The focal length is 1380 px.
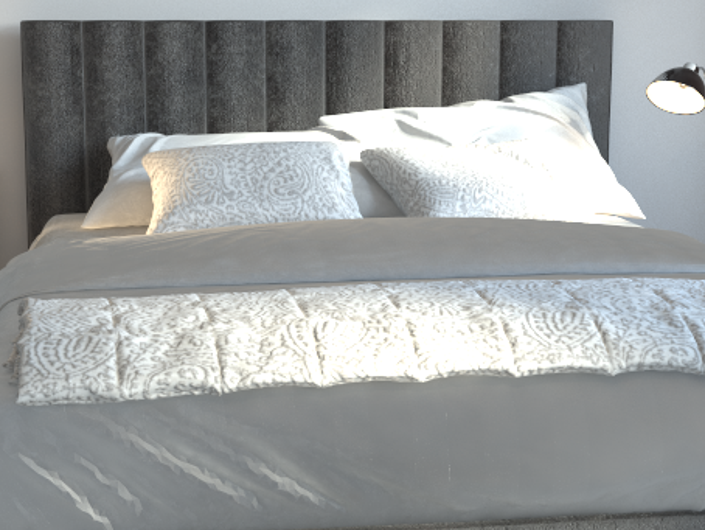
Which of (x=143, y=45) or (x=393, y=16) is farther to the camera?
(x=393, y=16)

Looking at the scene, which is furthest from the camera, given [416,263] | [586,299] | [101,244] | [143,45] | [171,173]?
[143,45]

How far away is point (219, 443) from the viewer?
191 centimetres

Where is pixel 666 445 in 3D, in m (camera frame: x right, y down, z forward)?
(0.45, 0.26, 1.98)

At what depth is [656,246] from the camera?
286 cm

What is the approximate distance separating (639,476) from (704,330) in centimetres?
25

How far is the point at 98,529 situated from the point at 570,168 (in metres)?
2.12

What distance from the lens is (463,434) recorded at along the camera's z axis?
194cm

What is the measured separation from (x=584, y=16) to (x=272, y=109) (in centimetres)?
100

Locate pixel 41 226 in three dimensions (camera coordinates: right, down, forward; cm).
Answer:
(-87, -11, 382)

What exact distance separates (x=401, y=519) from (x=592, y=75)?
90.3 inches

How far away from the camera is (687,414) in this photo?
1998mm

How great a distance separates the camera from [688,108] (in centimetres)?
366

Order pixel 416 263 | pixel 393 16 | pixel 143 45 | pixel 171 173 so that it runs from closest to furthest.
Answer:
pixel 416 263 → pixel 171 173 → pixel 143 45 → pixel 393 16

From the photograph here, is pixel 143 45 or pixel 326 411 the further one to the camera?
pixel 143 45

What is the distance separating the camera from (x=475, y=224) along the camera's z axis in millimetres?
2917

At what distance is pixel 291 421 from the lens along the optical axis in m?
1.92

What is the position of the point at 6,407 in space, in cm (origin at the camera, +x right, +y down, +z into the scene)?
(-48, 20, 188)

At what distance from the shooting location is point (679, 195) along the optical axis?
4276 millimetres

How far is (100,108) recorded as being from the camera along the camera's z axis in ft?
12.5

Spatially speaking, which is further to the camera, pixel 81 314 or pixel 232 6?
pixel 232 6

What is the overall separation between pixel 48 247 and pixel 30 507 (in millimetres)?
1242

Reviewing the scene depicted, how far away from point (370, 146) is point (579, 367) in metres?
1.69
